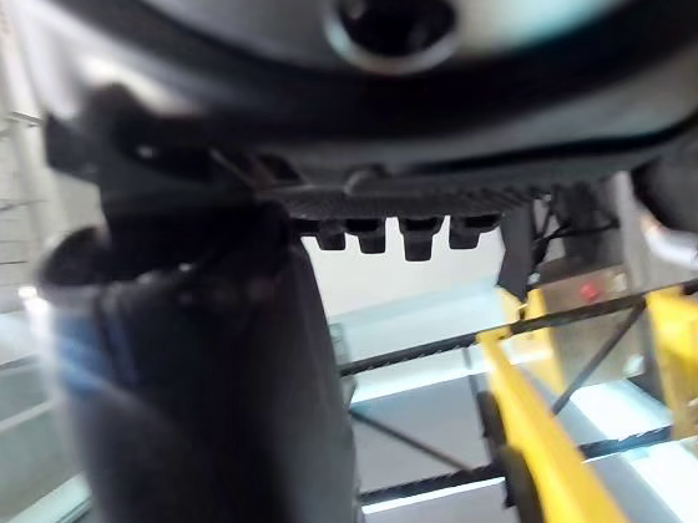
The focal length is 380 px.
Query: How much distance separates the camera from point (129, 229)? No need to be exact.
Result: Roughly 5 cm
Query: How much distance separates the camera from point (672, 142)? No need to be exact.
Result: Roughly 6 cm
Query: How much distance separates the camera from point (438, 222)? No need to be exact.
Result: Roughly 11 cm
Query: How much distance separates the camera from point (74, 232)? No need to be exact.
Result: Roughly 5 cm
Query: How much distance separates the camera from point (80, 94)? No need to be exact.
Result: Roughly 5 cm
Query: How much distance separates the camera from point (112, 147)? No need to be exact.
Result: Roughly 5 cm
